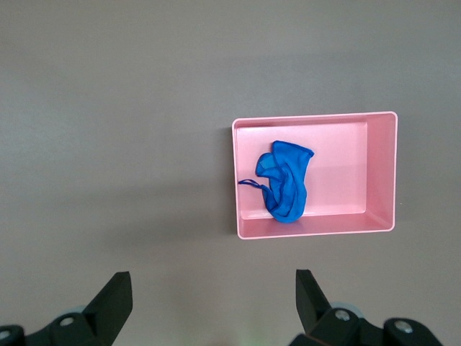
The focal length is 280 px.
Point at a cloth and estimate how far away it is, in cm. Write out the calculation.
Pixel: (286, 181)
Opposite edges: (265, 204), (311, 150)
Size in pixels = sqrt((311 - 265)^2 + (204 - 150)^2) = 71 px
Physical size: about 16.2 cm
Distance from the camera = focal length * physical size / size in pixels = 280 * 16.2 / 71 = 63.9 cm
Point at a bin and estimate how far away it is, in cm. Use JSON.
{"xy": [346, 173], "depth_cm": 65.2}
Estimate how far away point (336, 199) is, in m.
0.66
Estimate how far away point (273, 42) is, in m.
0.61
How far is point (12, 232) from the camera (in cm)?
66.1
